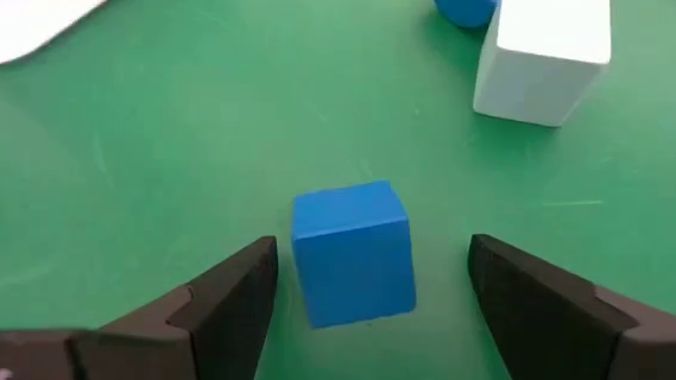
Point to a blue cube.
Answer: x=353, y=252
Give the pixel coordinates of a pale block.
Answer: x=544, y=51
